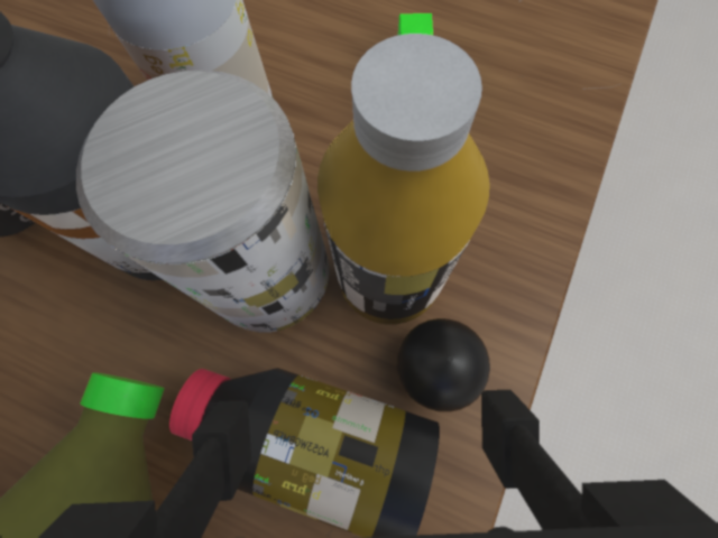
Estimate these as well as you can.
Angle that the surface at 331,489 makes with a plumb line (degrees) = 68
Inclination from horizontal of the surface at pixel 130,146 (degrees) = 0
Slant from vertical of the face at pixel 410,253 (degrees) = 27
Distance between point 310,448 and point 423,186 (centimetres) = 11.0
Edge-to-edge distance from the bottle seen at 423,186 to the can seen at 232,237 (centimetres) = 0.5
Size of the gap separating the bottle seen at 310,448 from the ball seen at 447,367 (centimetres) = 0.4
